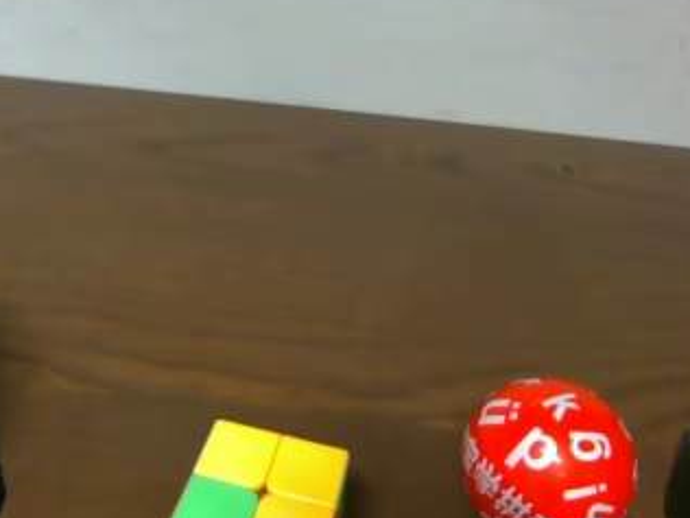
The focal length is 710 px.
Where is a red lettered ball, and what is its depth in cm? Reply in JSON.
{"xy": [551, 466], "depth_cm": 24.1}
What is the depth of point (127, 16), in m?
0.58
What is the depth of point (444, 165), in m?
0.55
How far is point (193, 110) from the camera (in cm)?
58.8
